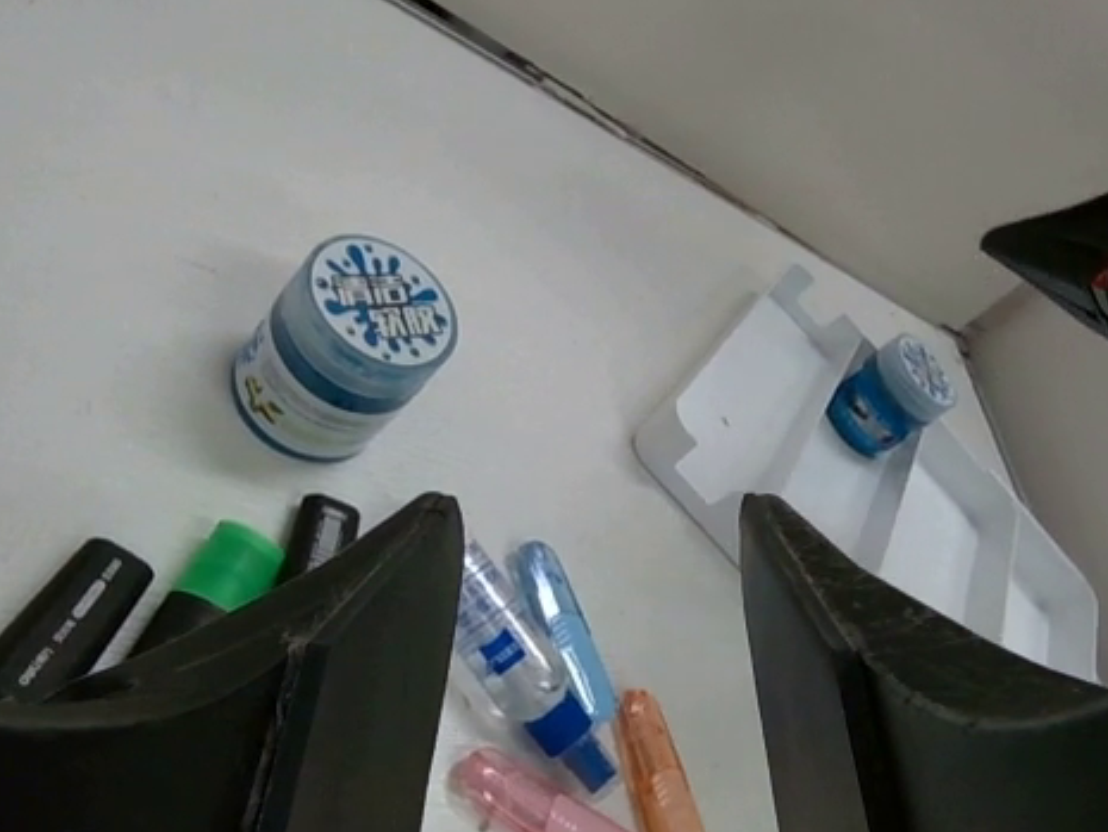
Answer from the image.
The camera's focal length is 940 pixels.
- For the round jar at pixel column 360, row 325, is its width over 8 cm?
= nope
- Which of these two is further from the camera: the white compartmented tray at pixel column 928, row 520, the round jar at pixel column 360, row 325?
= white compartmented tray
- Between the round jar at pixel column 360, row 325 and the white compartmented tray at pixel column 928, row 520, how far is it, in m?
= 0.489
